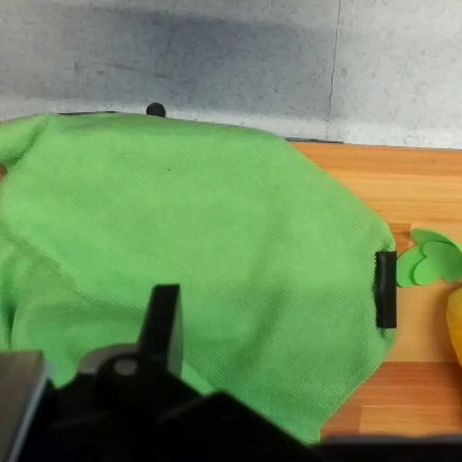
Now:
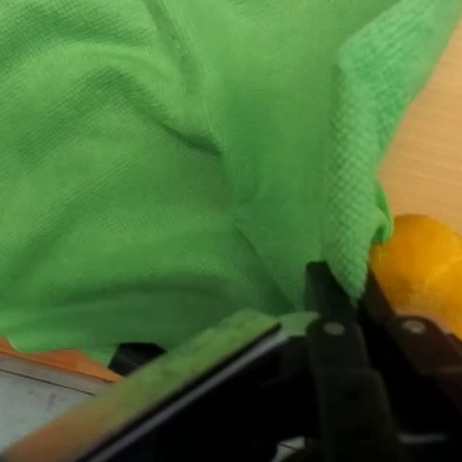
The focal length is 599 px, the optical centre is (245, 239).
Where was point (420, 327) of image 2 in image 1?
on the gripper
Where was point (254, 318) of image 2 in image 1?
moved
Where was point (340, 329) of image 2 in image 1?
on the gripper
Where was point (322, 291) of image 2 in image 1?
on the gripper
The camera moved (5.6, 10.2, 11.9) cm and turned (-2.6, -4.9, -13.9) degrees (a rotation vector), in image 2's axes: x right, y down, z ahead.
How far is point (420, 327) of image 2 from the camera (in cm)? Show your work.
Same point in image 1: it moves with the camera, so can't triangulate
Depth ≈ 12.8 cm
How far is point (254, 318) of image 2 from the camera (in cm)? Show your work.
Same point in image 1: it moved, so can't triangulate
Depth ≈ 12.7 cm
